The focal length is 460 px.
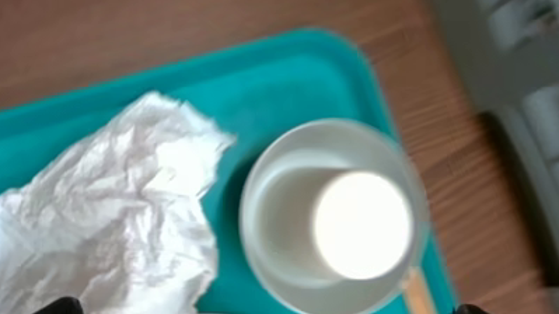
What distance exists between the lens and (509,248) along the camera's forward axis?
1.221 ft

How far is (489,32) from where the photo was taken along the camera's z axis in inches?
13.05

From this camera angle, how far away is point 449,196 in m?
0.363

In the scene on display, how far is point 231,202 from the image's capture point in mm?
309

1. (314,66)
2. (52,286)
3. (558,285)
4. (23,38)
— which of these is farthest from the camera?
(558,285)

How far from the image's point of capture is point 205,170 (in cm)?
26.8

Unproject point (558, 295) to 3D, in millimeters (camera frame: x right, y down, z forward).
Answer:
(220, 109, 361)

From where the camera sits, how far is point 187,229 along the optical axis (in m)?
0.258

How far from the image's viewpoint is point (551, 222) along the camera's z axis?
1.125 feet

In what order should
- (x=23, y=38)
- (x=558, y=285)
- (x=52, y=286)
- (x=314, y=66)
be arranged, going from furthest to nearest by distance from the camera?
(x=558, y=285) > (x=314, y=66) > (x=23, y=38) > (x=52, y=286)

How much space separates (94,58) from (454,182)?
28.3cm

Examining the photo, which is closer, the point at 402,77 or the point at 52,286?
the point at 52,286

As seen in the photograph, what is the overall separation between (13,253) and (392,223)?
0.211 metres

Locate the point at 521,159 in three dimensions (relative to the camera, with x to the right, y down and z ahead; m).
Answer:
(0.184, 0.002, 0.348)

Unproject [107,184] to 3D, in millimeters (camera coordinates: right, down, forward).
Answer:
(-96, 15, 251)

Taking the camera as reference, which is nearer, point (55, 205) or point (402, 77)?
point (55, 205)

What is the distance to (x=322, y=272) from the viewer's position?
24.5cm

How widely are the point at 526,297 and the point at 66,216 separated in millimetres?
350

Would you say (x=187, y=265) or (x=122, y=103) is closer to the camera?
(x=187, y=265)

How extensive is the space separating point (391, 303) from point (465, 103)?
0.565ft

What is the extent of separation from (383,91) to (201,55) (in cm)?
14.3

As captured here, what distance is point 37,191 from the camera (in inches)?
10.24

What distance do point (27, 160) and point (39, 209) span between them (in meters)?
0.039
